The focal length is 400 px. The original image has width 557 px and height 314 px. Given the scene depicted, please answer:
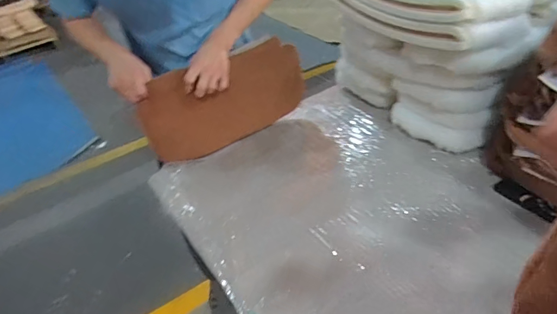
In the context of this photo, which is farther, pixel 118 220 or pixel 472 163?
pixel 118 220

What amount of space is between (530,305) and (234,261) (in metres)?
0.575

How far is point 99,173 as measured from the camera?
7.012ft

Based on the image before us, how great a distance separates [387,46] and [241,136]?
44.5 centimetres

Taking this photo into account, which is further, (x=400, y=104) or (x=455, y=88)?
(x=400, y=104)

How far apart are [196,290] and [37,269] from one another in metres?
0.745

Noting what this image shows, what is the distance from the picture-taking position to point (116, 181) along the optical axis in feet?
7.074

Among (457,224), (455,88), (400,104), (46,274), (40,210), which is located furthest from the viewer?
(40,210)

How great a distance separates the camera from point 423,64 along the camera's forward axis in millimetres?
903

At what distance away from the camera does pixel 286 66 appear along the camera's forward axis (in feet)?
3.608

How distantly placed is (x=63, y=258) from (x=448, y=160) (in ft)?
5.479

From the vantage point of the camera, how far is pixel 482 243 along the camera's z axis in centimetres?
75.3

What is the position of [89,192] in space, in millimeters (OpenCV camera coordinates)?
(-982, 182, 2064)

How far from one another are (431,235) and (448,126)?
1.015 ft

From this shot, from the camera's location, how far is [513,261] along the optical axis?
71.4 centimetres

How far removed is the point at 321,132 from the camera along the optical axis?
1.101 metres

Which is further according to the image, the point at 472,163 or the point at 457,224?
the point at 472,163

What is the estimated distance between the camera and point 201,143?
103.0 cm

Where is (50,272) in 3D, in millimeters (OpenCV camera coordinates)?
(-997, 506, 1732)

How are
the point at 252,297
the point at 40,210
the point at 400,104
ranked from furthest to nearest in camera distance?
the point at 40,210 → the point at 400,104 → the point at 252,297

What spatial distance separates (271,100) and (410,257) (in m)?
0.567

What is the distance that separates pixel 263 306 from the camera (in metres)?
0.680

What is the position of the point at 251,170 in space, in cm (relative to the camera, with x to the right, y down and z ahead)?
(-6.7, 3.3, 98.9)
